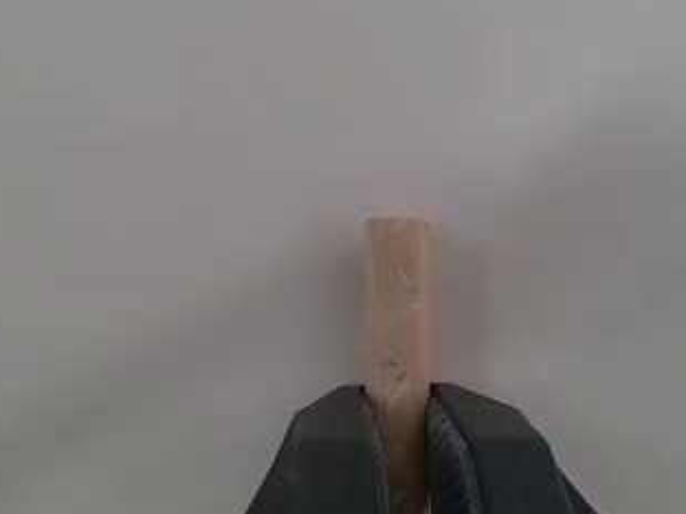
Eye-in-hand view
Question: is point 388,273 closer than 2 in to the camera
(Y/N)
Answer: N

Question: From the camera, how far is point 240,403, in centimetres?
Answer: 11.1 cm

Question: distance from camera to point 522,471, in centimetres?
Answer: 7.5 cm

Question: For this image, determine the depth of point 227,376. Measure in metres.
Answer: 0.111 m

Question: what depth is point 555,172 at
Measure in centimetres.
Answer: 11.7 cm

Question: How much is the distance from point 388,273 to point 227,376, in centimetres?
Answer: 2.7 cm

